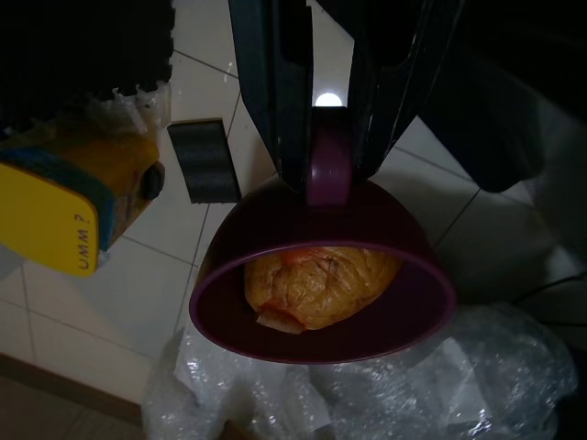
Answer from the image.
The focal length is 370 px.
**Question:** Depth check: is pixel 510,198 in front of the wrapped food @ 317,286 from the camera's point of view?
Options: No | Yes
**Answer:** No

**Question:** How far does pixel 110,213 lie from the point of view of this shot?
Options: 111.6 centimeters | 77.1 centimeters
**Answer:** 77.1 centimeters

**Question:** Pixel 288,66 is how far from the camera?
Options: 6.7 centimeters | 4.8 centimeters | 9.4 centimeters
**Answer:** 6.7 centimeters

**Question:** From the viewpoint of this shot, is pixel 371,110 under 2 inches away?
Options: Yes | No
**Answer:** No

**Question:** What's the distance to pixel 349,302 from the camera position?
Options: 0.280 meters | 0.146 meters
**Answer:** 0.146 meters

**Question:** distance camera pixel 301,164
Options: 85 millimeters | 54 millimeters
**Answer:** 85 millimeters

